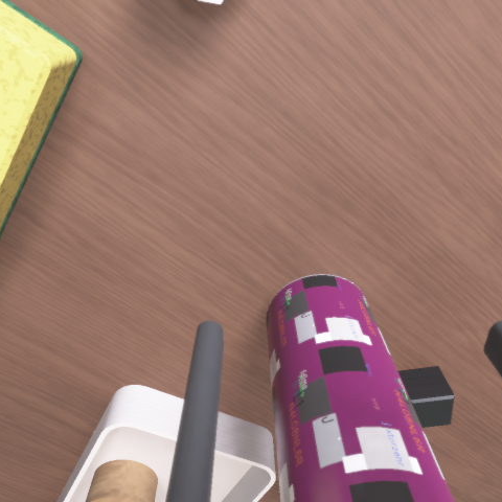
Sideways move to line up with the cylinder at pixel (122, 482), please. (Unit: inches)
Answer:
4.1 in left
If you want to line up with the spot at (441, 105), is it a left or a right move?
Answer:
right
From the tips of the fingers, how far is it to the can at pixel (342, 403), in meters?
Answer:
0.048 m
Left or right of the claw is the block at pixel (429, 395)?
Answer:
right
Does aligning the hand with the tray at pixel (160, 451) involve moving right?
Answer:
no
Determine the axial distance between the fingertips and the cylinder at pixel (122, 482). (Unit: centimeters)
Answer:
8.5 cm
